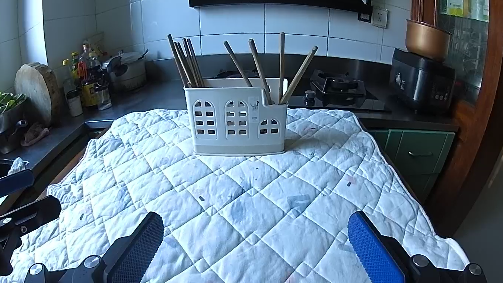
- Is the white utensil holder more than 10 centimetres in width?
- yes
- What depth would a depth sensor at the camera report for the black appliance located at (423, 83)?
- 70.0 centimetres
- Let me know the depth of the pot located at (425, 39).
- 65.3 centimetres
